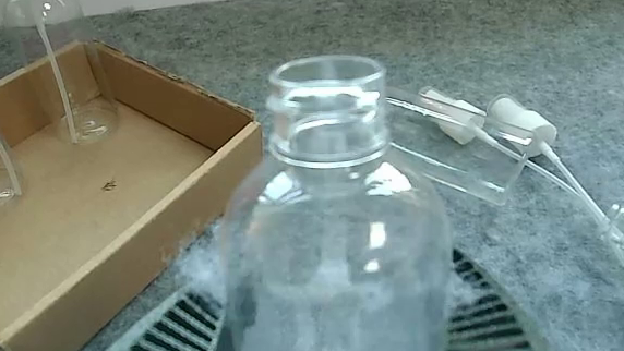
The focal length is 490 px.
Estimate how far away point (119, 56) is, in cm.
30.6
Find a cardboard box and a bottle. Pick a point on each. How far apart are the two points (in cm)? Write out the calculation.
Cardboard box: pixel (34, 277), depth ≈ 24.1 cm
Bottle: pixel (46, 23), depth ≈ 25.7 cm
Offset in the image plane ≈ 12.9 cm
Depth offset = 25.7 - 24.1 = 1.6 cm
Total distance = √(offset in the image plane² + depth offset²) = √(12.9² + 1.6²) = 13.0 cm
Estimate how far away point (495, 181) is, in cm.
27.6
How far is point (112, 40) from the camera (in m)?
0.389
